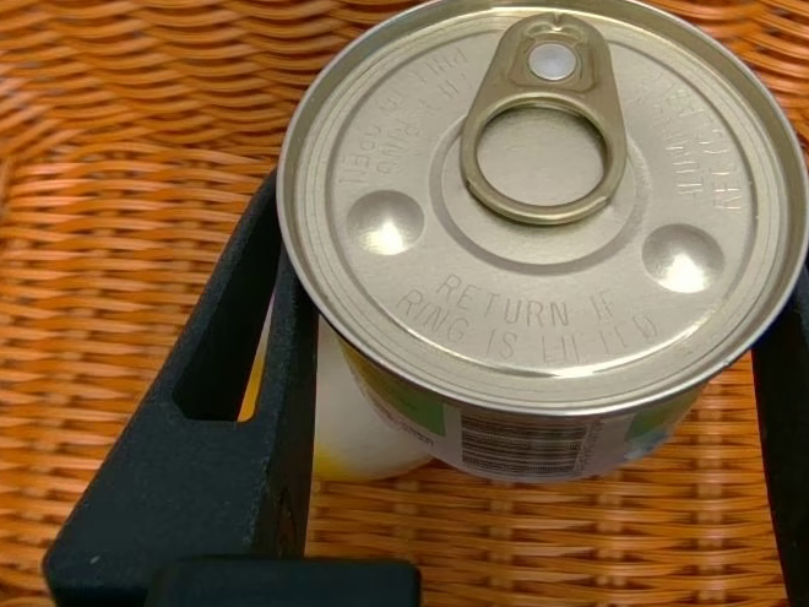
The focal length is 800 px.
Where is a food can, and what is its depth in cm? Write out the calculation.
Location: (548, 201)
Opposite edges: (349, 46), (713, 374)
Apparent span = √((713 − 349)² + (374 − 46)²) = 490 px
True span ≈ 6.3 cm
Distance = focal length × true span / apparent span = 800 × 6.3 / 490 = 10.3 cm
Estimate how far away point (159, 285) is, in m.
0.219
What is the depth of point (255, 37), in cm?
19.5
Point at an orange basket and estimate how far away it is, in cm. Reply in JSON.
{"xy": [3, 38], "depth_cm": 20.1}
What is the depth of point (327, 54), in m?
0.198
